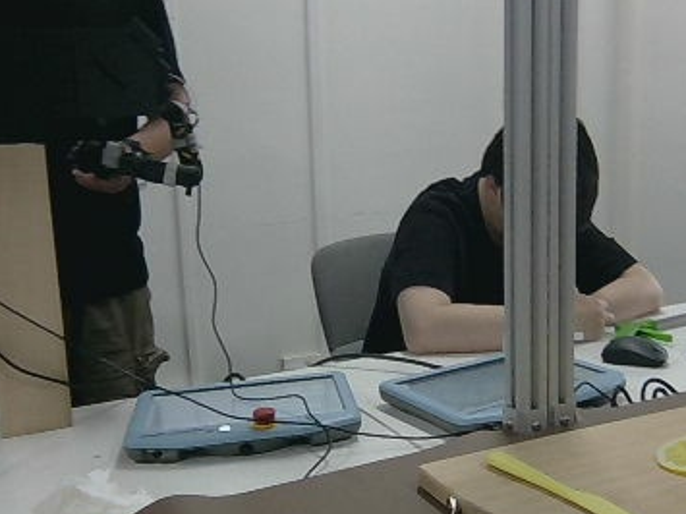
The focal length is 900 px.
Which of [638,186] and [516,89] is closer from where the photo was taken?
[516,89]

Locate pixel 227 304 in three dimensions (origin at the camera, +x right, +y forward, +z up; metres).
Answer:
(-0.349, 2.742, -0.144)

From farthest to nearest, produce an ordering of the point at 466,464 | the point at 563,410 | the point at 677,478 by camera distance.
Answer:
the point at 563,410 → the point at 466,464 → the point at 677,478

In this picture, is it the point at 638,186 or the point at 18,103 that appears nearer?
the point at 18,103

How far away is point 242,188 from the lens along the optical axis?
271.2 centimetres

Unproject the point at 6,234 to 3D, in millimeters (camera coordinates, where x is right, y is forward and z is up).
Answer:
(-445, 1226, 29)

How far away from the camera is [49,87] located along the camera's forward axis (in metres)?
1.223

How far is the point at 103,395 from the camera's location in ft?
5.443

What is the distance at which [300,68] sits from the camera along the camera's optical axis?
2.732 meters

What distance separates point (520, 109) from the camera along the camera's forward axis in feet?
2.565

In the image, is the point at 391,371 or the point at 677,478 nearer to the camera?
the point at 677,478

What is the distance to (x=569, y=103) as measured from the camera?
79.9 centimetres

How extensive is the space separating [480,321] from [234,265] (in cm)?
133.6

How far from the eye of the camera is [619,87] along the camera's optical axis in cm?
282.6

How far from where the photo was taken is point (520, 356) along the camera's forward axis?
2.670ft

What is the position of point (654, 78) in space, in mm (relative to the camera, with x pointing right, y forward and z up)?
(951, 2717, 547)

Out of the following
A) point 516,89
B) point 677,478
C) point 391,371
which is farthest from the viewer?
point 391,371

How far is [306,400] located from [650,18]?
2.001m

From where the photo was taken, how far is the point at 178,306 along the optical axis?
2.659 meters

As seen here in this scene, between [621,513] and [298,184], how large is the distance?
2226 millimetres

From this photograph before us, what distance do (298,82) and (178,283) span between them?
2.289 feet

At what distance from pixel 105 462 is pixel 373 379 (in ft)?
1.444

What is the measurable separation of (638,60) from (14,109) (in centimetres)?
208.9
